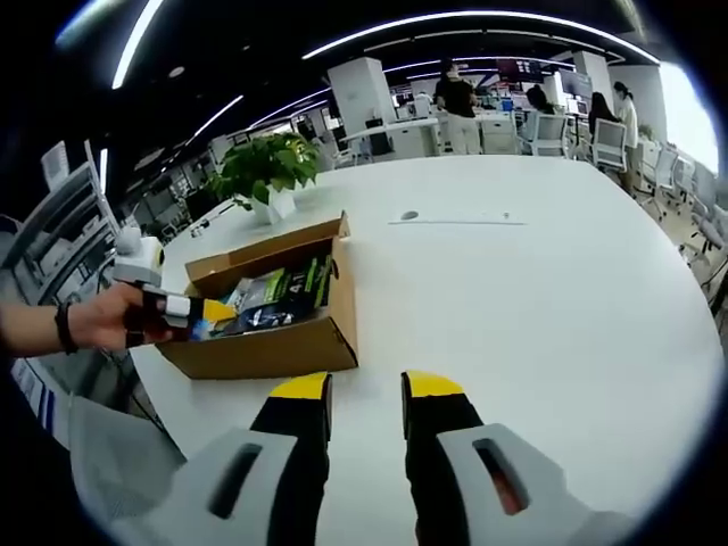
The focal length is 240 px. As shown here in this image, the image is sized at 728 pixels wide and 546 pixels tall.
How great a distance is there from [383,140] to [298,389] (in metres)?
4.511

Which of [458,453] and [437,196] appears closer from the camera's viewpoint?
[458,453]

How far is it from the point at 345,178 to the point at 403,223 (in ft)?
1.801

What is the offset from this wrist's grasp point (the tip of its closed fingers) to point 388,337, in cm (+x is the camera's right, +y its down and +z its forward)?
(1.7, 2.7, 15.0)

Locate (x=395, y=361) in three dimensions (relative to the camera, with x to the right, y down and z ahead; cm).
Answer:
(3.4, 10.2, 24.9)

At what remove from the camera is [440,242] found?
40.4 cm

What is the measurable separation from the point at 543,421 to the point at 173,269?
44.54 inches

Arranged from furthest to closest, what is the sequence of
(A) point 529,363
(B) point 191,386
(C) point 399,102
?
(C) point 399,102, (B) point 191,386, (A) point 529,363

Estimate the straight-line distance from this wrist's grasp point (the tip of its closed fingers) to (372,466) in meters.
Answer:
0.125

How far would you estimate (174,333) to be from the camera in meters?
0.238

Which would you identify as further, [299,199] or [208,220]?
[208,220]

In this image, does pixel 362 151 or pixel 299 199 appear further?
pixel 362 151

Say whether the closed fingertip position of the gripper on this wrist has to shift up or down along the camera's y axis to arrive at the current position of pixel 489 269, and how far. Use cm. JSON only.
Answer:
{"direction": "up", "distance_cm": 5.5}

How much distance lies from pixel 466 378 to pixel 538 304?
13.9 cm

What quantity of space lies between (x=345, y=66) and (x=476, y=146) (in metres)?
3.889

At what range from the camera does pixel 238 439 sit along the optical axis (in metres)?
0.050

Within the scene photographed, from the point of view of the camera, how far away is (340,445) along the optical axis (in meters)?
0.183

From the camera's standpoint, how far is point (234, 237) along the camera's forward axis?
2.481ft

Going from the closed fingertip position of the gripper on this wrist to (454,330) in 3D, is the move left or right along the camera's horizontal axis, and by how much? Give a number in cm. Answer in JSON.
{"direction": "right", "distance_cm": 9.2}

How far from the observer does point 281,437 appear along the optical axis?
5.5cm

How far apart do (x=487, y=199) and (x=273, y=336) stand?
1.702 feet

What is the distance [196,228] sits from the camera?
1.008 meters

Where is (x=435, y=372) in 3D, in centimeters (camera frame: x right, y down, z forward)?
(7.3, 10.8, 22.5)

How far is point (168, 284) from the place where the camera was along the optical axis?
631 millimetres

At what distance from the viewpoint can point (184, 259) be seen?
0.776 metres

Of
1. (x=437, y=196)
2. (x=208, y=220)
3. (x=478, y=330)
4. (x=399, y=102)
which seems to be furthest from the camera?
(x=399, y=102)

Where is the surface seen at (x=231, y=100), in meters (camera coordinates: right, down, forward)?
(-3.009, -3.800, 3.789)
